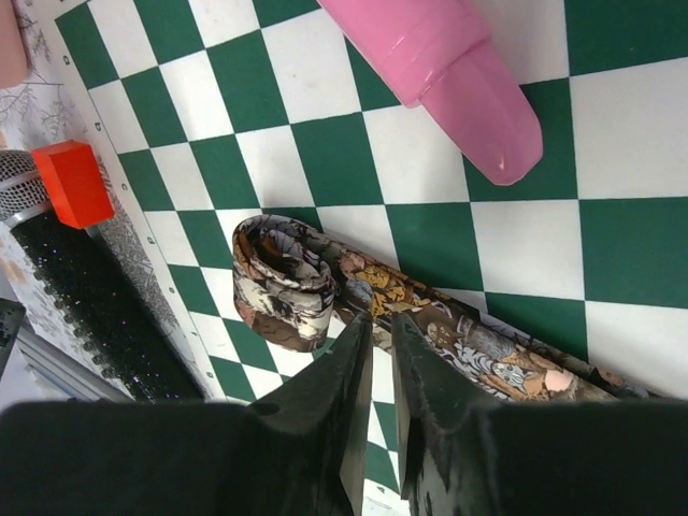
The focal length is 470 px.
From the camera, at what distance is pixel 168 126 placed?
0.25 m

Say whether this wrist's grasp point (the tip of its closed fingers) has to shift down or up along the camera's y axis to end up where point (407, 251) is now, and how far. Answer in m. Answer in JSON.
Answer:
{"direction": "up", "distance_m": 0.023}

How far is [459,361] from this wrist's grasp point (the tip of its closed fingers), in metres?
0.06

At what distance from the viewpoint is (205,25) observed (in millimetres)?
201

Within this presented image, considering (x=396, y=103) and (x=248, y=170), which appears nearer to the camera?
(x=396, y=103)

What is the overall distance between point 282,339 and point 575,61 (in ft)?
0.52

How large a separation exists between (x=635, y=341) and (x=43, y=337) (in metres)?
0.64

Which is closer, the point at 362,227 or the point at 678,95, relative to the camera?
the point at 678,95

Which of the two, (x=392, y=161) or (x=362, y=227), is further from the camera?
(x=362, y=227)

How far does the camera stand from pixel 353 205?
198 millimetres

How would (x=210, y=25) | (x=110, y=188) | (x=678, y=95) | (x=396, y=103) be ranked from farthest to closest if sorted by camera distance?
(x=110, y=188), (x=210, y=25), (x=396, y=103), (x=678, y=95)

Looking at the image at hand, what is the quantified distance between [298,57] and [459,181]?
0.08m

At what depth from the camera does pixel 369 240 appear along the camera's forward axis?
0.20 m

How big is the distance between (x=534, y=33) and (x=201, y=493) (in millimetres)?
140

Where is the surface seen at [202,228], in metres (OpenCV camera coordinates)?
(-0.080, -0.017, 0.273)

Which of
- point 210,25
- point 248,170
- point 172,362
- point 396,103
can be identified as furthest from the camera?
point 172,362

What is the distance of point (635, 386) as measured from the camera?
0.16m

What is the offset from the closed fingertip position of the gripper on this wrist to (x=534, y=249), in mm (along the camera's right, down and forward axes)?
(55, -23, 9)

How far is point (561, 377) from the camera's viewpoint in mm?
157

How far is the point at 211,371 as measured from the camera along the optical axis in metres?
0.35

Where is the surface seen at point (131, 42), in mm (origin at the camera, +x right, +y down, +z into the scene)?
(-103, -105, 235)

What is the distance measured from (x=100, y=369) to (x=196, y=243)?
0.32 metres

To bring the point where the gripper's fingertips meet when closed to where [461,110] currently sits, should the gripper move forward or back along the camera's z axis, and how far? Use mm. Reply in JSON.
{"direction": "back", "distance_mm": 24}

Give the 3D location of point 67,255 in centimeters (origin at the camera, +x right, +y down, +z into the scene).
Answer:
(-19.1, -0.2, 33.8)

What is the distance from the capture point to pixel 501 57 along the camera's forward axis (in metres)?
0.14

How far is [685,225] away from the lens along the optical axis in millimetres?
126

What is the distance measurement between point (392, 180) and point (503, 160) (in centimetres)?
5.9
